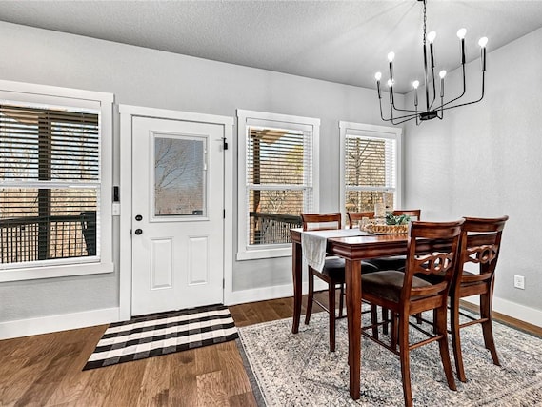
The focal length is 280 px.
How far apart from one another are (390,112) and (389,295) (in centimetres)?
320

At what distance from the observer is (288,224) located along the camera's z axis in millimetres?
3527

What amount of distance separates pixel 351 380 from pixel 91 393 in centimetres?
161

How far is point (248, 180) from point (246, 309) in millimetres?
1443

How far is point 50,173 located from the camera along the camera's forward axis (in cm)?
257

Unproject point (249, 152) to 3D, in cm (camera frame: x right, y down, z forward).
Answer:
(-26, -59, 330)

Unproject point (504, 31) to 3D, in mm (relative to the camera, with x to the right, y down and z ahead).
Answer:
(2201, -1616, 2629)

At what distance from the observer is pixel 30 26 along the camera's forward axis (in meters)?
2.51

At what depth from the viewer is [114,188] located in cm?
277

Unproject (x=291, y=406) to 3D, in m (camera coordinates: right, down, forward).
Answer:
(0.12, 1.17, 1.62)

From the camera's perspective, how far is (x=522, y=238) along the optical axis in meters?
2.75

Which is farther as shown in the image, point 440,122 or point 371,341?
point 440,122

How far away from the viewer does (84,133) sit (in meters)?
2.68

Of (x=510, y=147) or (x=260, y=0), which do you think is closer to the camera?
(x=260, y=0)

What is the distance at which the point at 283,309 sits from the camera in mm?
3073

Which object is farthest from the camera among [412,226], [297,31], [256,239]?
[256,239]

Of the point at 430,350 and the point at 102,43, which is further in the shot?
the point at 102,43

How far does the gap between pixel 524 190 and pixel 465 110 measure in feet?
3.66

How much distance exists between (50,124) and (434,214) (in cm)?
441

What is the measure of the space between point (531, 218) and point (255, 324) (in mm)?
2834

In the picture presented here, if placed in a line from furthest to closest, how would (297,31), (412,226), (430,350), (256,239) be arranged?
(256,239) > (297,31) > (430,350) > (412,226)

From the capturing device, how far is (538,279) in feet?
8.59

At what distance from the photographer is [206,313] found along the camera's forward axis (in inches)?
116
